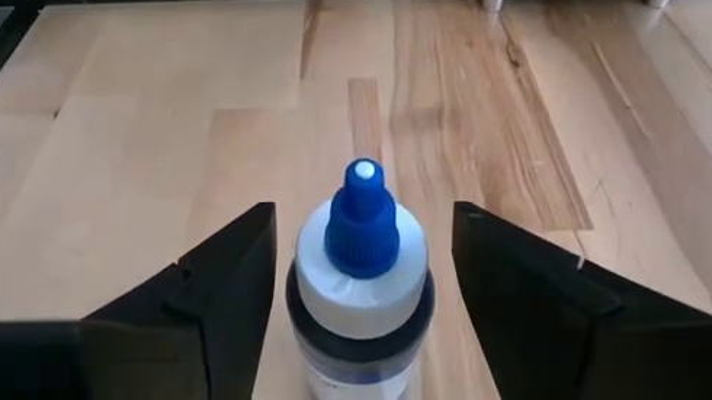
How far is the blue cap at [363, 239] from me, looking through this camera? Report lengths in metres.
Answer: 0.084 m
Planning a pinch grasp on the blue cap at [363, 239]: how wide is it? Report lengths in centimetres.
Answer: 1.1 cm
